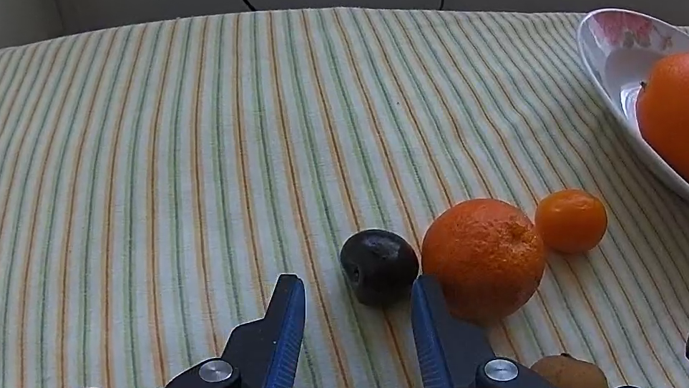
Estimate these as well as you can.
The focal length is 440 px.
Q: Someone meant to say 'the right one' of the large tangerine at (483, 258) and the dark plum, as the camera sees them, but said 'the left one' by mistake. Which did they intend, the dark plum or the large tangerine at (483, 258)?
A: The large tangerine.
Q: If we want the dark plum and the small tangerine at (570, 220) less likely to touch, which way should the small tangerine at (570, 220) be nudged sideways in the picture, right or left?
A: Right.
